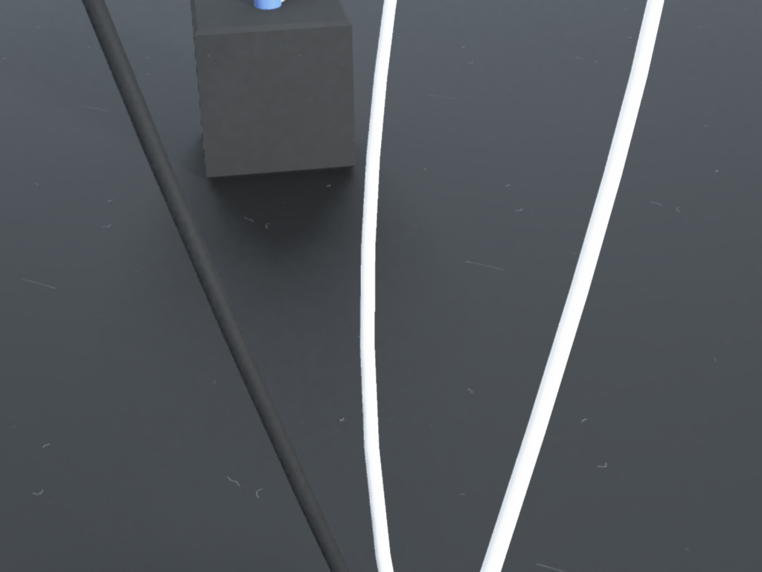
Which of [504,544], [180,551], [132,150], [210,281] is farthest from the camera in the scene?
[132,150]

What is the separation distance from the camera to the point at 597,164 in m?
0.615

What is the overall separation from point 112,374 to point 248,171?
0.164 meters

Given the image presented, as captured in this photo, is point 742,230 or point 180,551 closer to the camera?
point 180,551

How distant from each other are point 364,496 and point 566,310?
13.4 cm

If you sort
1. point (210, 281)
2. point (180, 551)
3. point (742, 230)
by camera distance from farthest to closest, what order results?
point (742, 230) → point (180, 551) → point (210, 281)

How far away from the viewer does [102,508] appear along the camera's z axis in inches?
16.02

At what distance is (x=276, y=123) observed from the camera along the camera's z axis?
59.7 centimetres

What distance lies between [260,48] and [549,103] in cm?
17.4

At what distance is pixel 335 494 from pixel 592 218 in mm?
145

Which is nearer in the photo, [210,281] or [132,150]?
[210,281]

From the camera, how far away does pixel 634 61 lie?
0.331m

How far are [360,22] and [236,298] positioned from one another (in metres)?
0.324

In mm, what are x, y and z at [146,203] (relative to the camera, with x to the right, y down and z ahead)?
(-105, -37, 587)

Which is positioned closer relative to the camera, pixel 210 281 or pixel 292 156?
pixel 210 281

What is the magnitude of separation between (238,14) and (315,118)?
58mm

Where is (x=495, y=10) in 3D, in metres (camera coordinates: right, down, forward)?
(0.071, -0.170, 0.808)

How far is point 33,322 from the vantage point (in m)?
0.501

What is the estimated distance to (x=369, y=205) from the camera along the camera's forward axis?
30.7cm

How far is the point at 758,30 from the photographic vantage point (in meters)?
0.771

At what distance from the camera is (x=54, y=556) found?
0.388 m

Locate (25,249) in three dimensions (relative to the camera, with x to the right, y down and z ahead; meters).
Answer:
(-0.150, -0.016, 0.552)

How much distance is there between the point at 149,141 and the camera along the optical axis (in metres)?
0.208
